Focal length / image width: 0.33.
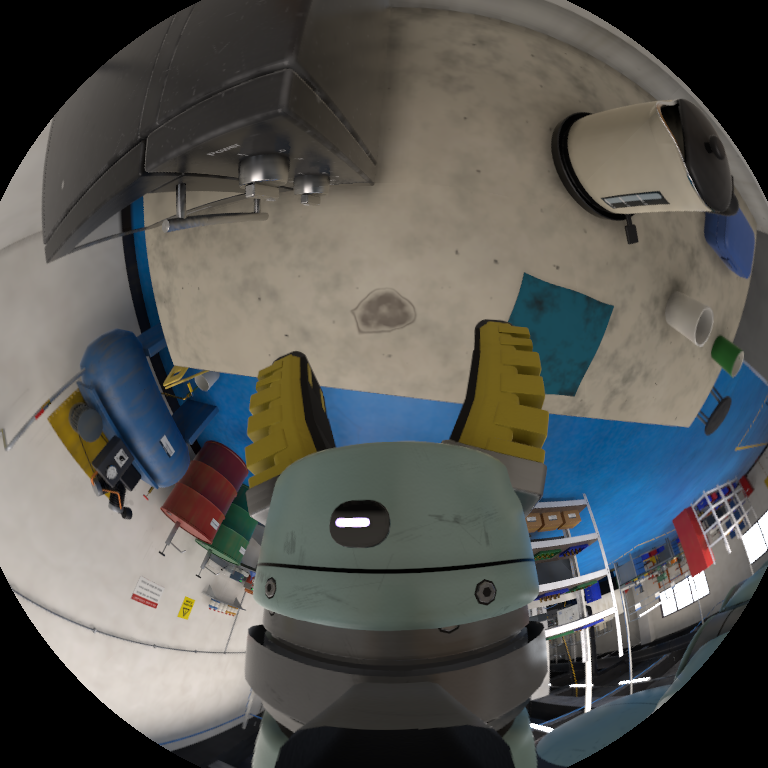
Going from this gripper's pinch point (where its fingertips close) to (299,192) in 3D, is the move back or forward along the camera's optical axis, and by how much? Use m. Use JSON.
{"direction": "forward", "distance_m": 0.083}

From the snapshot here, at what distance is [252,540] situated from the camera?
3335 millimetres

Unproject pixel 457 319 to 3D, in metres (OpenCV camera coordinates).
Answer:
(0.113, -0.099, 0.376)

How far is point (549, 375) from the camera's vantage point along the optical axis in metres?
0.402

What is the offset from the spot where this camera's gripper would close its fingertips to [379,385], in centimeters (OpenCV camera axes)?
(-1.2, 0.9, 34.5)

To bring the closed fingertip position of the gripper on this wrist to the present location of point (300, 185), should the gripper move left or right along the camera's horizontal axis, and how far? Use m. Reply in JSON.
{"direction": "left", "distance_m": 0.089}

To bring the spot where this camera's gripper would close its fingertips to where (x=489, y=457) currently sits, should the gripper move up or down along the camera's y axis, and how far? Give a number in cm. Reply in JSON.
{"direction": "down", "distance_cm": 2.2}

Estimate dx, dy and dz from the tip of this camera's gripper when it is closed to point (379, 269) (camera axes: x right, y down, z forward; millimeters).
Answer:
(-10, -161, 231)

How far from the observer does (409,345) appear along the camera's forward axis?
16.21 inches

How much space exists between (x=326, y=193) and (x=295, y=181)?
1.44 inches

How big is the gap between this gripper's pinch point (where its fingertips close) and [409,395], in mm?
353

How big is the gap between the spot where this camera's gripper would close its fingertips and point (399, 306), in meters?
0.282

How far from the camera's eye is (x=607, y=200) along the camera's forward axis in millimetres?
180

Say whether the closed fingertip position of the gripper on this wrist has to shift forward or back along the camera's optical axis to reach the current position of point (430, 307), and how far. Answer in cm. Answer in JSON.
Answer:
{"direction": "forward", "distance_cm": 25.3}

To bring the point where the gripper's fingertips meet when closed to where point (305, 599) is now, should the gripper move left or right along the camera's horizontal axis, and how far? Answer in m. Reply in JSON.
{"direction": "left", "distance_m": 0.016}

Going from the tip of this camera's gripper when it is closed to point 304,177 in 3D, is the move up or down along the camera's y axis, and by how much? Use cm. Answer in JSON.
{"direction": "up", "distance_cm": 20.1}

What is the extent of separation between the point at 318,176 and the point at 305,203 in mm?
32

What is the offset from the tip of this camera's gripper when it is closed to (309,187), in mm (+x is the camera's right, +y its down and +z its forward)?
(-79, -192, 80)

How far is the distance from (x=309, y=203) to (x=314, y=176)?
0.101 feet

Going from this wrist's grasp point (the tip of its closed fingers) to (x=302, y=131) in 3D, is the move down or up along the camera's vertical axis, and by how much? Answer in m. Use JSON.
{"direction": "up", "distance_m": 0.132}
